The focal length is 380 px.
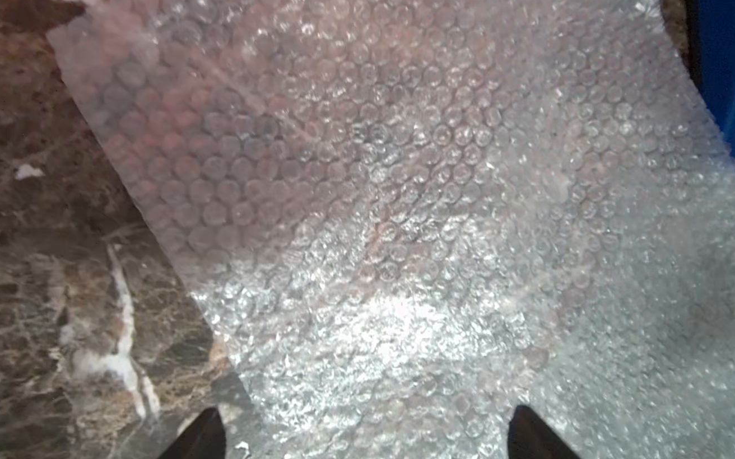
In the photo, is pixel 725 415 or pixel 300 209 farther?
pixel 725 415

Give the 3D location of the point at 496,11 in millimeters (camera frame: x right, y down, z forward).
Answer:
(68, -108, 195)

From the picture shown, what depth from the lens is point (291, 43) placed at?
171mm

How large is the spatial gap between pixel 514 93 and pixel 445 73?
1.58 inches

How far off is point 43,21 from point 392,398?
21.9cm

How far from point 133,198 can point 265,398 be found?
101 millimetres

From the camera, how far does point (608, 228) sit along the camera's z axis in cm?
21.8

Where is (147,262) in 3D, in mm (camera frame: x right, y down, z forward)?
(-95, 13, 162)

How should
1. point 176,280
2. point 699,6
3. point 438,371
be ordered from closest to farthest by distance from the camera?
1. point 176,280
2. point 438,371
3. point 699,6

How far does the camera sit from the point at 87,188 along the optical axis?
0.510 ft

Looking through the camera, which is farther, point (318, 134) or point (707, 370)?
point (707, 370)

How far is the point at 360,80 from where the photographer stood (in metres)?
0.178

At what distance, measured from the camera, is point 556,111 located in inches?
8.09

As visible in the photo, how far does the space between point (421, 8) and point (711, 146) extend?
0.671 feet

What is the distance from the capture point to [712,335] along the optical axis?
0.807 ft

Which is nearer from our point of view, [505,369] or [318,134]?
[318,134]

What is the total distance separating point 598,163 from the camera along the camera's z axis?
21.4cm

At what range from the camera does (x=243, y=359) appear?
0.566 ft

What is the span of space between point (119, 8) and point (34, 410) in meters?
0.160

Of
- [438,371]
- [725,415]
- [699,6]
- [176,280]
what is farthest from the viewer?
[725,415]

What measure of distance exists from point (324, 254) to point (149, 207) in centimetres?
7.8

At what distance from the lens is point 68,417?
0.511ft

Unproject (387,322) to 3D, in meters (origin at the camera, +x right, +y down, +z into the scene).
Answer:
(0.009, 0.042, 0.188)
